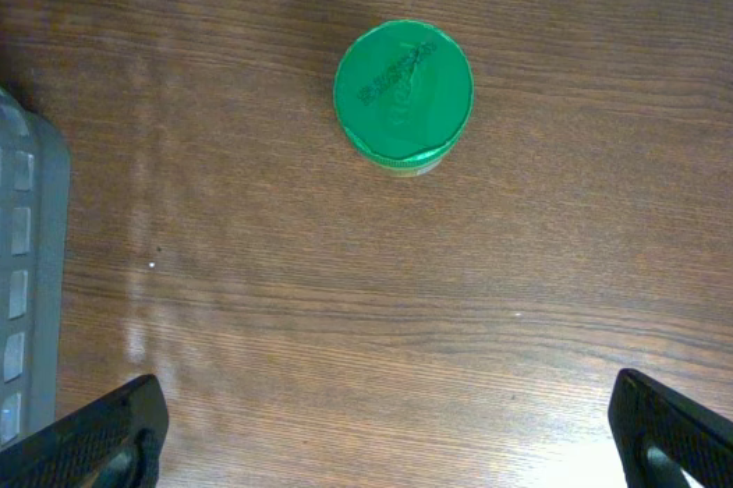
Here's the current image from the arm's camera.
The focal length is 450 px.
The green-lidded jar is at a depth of 210 millimeters.
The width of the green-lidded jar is 66 millimeters.
